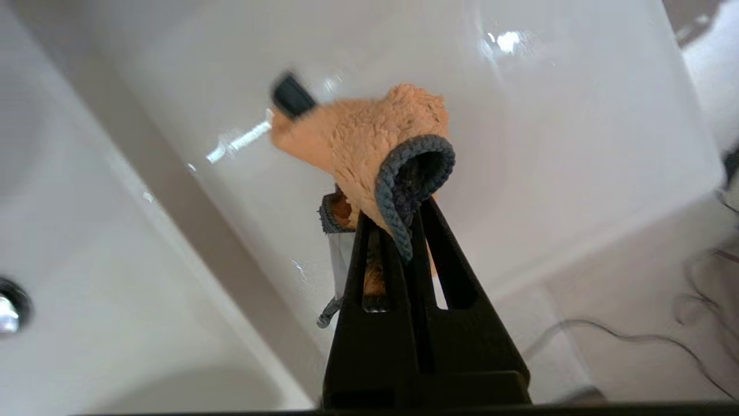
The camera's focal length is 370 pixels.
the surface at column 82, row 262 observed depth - 392 mm
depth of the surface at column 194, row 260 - 274 mm
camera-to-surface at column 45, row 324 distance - 416 mm
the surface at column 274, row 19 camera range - 276 mm
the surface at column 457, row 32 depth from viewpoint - 276 mm
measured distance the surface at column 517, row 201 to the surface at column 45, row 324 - 526 mm
